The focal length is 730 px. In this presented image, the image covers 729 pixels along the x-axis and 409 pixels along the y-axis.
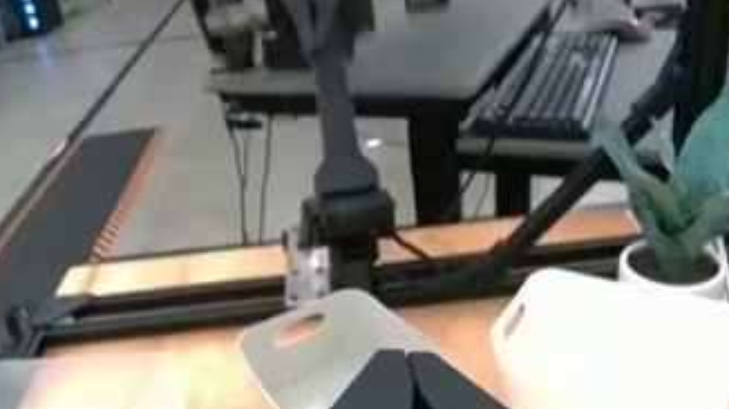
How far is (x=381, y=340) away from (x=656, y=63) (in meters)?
0.78

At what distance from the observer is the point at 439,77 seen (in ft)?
3.60

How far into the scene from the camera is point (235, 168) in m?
3.11

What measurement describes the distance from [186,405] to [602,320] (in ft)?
1.36

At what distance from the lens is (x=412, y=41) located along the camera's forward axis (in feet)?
4.22

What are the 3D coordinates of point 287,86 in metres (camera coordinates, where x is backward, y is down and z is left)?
(-1.085, -0.173, 0.115)

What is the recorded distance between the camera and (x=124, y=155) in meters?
3.35

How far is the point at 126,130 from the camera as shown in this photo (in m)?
3.61

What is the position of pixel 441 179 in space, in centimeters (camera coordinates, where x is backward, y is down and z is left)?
(-108.6, -3.4, -11.3)

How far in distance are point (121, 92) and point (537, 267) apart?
3.75 m

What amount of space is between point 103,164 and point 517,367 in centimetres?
300.4

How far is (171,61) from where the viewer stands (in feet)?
15.20

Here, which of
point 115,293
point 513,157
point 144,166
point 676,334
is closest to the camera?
point 676,334

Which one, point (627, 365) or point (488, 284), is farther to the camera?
point (488, 284)

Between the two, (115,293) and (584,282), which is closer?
(584,282)

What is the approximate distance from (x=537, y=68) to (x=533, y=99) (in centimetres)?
15.5

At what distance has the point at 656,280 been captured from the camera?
2.402 feet

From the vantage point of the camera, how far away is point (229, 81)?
1142 mm

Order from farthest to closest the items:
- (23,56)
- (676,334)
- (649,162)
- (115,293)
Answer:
(23,56), (115,293), (649,162), (676,334)

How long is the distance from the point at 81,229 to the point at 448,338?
2298mm

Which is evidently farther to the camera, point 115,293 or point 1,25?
point 1,25

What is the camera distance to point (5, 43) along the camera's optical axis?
5.26m

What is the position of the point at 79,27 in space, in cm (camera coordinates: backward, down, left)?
(-552.7, -133.4, 217.1)
